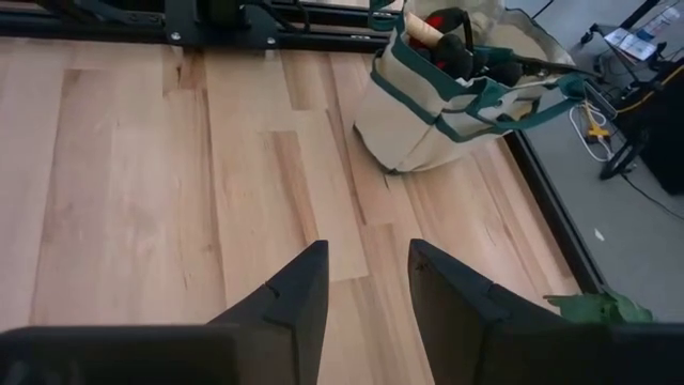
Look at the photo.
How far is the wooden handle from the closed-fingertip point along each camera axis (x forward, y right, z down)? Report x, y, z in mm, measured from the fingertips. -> 194, 61, -161
